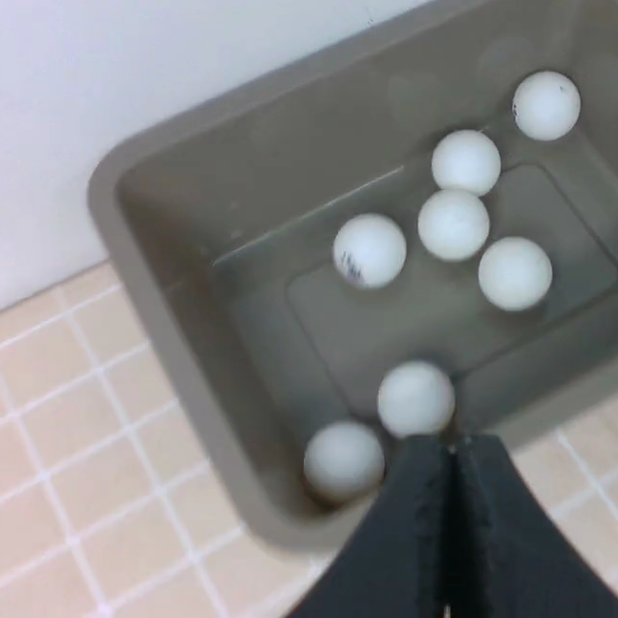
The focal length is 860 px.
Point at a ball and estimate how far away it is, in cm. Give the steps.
Position in the image: (546, 108)
Edges: (546, 71), (546, 140)
Span in the image = 140 - 71 = 69 px
True span ≈ 4.0 cm
Distance = focal length * true span / span in the image = 860 * 4.0 / 69 = 49.9 cm
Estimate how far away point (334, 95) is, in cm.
43.5
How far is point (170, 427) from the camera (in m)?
0.47
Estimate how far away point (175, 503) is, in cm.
44.9
